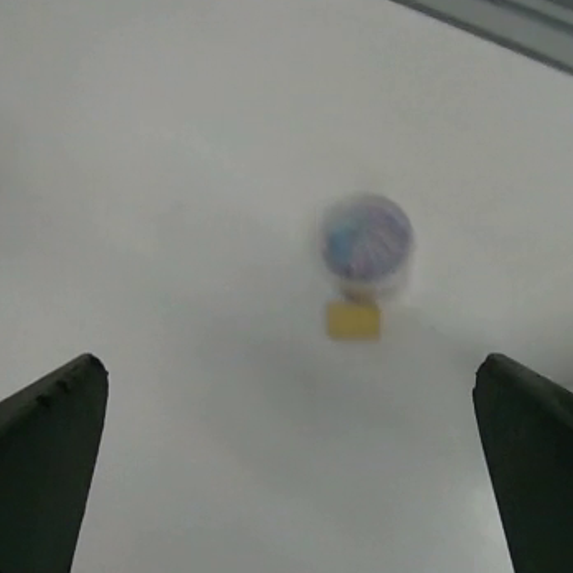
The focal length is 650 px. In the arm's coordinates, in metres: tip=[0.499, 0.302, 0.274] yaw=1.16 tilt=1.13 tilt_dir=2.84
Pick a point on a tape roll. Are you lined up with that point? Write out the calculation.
Tape roll: at (368, 241)
Spot straight below the gripper: (394, 422)
Offset right in the picture ≈ -0.008 m
Offset up in the picture ≈ 0.108 m
Picture right, in the arm's axes = (cos(yaw), sin(yaw)) = (cos(1.16), sin(1.16)) = (0.399, 0.917)
Picture up, in the arm's axes = (-sin(yaw), cos(yaw)) = (-0.917, 0.399)
Move = offset right × picture right + offset up × picture up = -0.008 × (0.399, 0.917) + 0.108 × (-0.917, 0.399) = (-0.102, 0.036) m
New position = tip + move = (0.499, 0.302) + (-0.102, 0.036) = (0.397, 0.338) m
Distance to move = √((-0.102)² + 0.036²) = 0.108 m
Lined up (within 0.02 m)? 0.108 ≥ 0.02, so no
